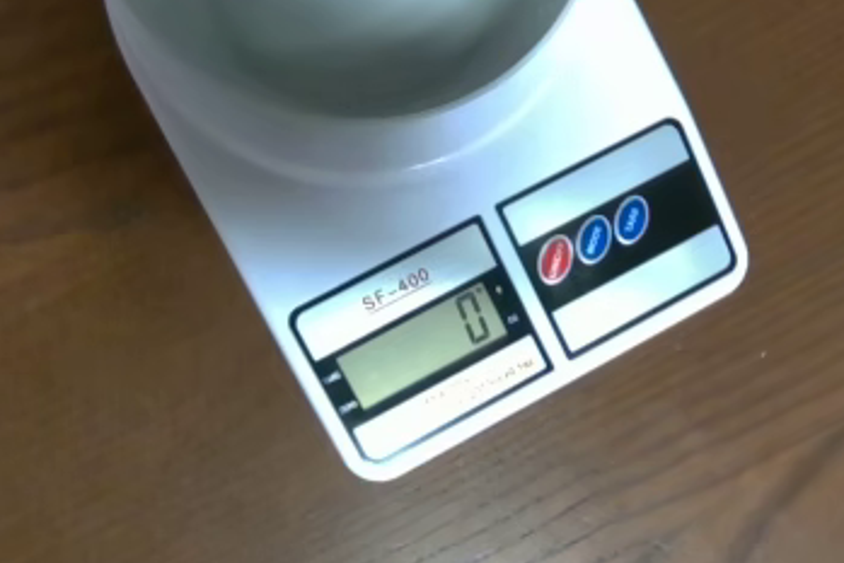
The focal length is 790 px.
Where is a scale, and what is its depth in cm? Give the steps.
Pixel: (629, 119)
Opposite edges: (218, 228), (635, 4)
Apparent size = √((635 - 218)² + (228 - 4)²) = 473 px
True size ≈ 15.0 cm
Depth = focal length · true size / apparent size = 790 · 15.0 / 473 = 25.1 cm
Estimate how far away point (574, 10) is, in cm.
18.7
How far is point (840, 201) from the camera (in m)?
0.287
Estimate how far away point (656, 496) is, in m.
0.276
